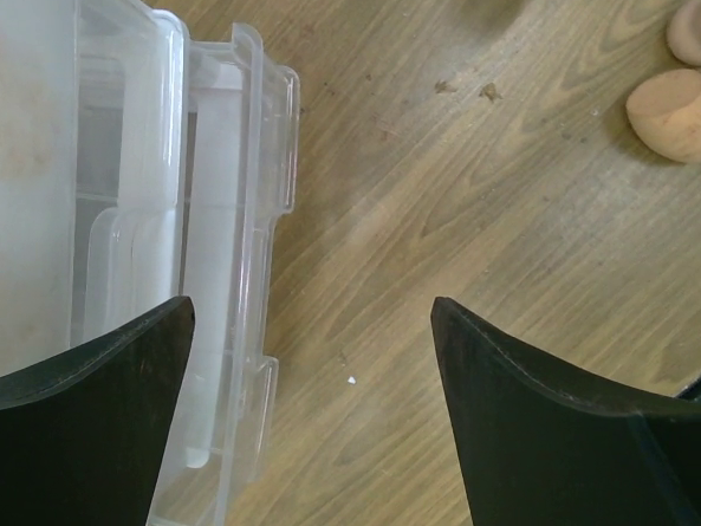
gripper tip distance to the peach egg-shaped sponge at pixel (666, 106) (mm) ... 231
